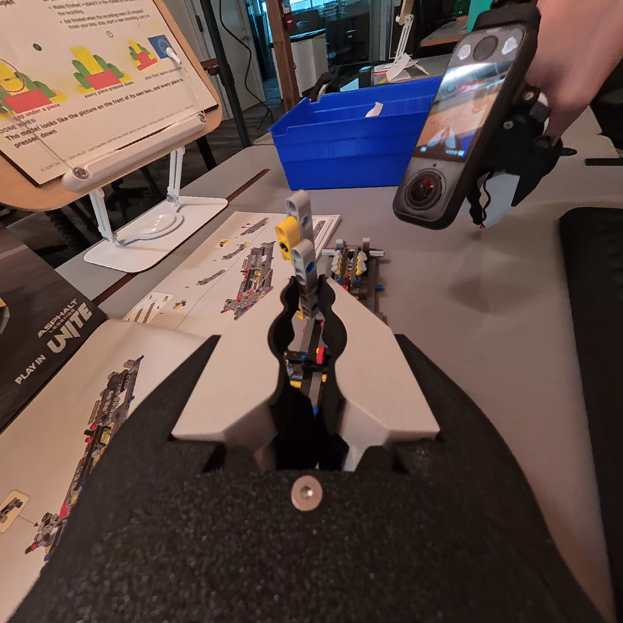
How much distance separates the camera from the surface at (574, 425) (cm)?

17.1 cm

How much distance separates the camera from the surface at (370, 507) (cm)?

4.8 cm

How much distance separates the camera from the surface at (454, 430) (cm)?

6.5 cm

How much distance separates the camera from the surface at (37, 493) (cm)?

19.4 cm

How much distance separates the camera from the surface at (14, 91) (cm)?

25.7 cm

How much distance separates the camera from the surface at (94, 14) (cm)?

30.6 cm

